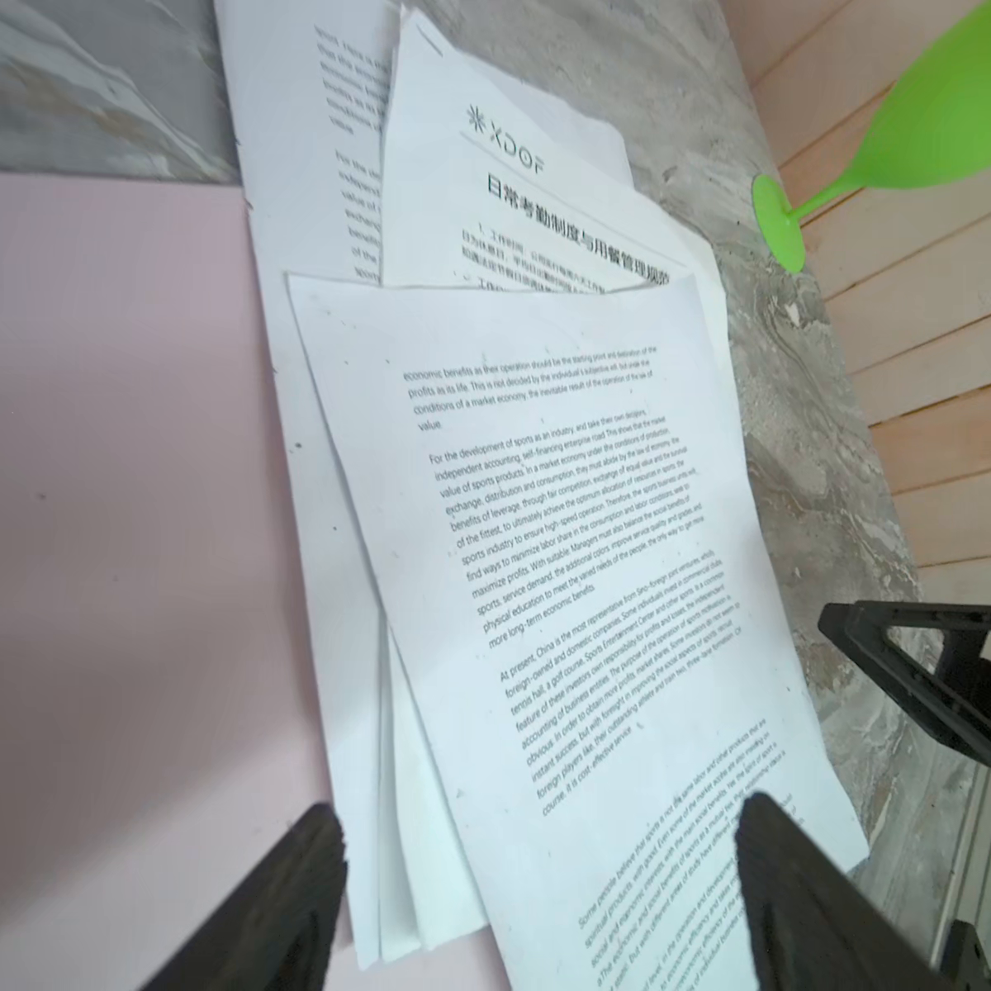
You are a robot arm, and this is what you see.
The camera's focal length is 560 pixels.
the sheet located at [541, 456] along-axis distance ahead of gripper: 0.150 m
